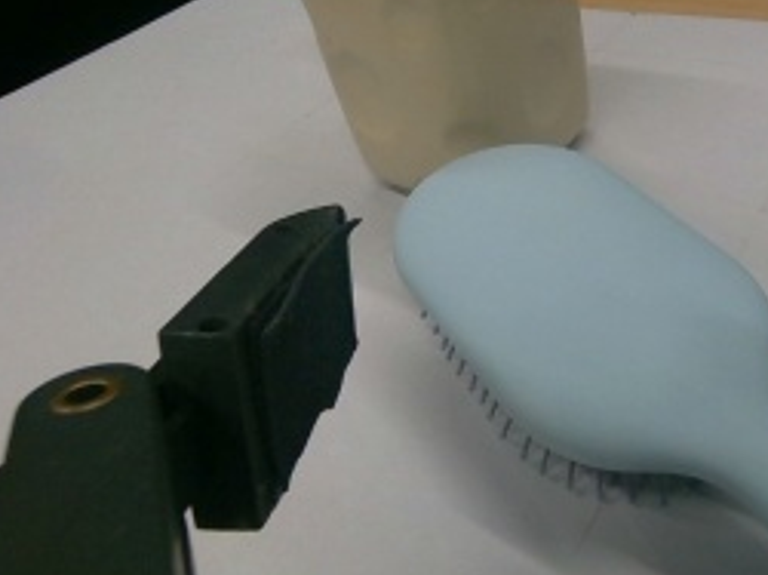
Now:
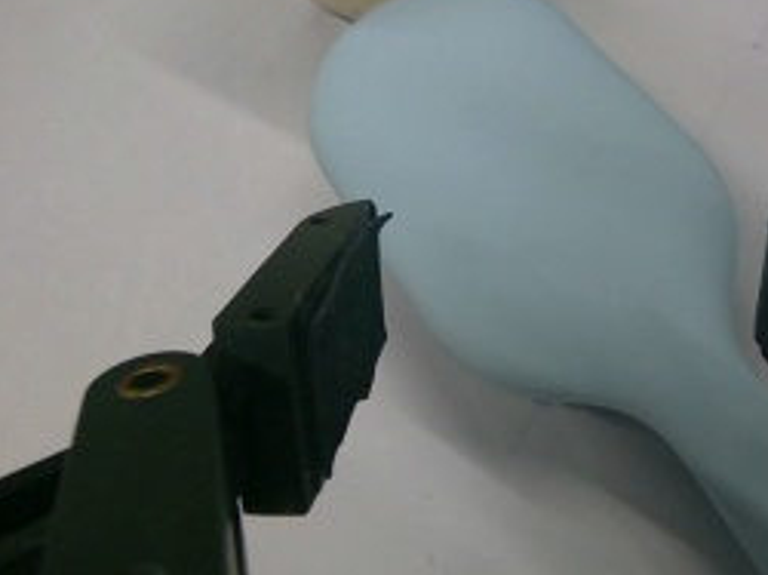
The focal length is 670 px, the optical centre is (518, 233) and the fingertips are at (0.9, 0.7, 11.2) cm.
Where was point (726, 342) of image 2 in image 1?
out of view
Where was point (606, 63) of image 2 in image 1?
[648, 199]
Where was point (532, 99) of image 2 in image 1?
[591, 217]
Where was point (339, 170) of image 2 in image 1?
[413, 271]
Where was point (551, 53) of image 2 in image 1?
[604, 187]
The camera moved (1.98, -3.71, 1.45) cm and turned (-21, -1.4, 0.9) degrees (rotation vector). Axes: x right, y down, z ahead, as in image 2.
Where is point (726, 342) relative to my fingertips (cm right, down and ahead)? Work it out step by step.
In image 1: out of view, so can't triangulate
Depth by eye: about 12.5 cm
Right of the camera = (x - centre x) * depth / focal length = (726 - 518) * 12.5 / 670 = 3.9 cm
Down from the camera = (y - centre y) * depth / focal length = (342 - 233) * 12.5 / 670 = 2.0 cm
Offset = (right, down, depth) - fingertips = (3.9, 2.0, 12.5) - (0.9, 0.7, 11.2) = (3.0, 1.3, 1.3) cm
Between the fingers? maybe
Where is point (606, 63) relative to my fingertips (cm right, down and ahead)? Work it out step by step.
In image 1: (648, 199)
Lens distortion: small
Without the rotation = (648, 199) rotated by (21, 1.4, -0.9) degrees = (676, -67)
Shift in y = -67 - 63 = -130 px
Pixels from centre = -67 - 233 = -300 px
Depth = (focal length * move down - pixels from centre * move ahead) / shift = (670 * (-3.71) - (-300) * 1.45) / (-130) = (-2485.7 - (-435)) / (-130) = -2050.7 / (-130) = 15.8 cm
Right of the camera = (x - centre x) * depth / focal length = (606 - 518) * 15.8 / 670 = 2.1 cm
Down from the camera = (y - centre y) * depth / focal length = (63 - 233) * 15.8 / 670 = -4.0 cm
Offset = (right, down, depth) - fingertips = (2.1, -4.0, 15.8) - (0.9, 0.7, 11.2) = (1.2, -4.7, 4.6) cm
Between the fingers? no
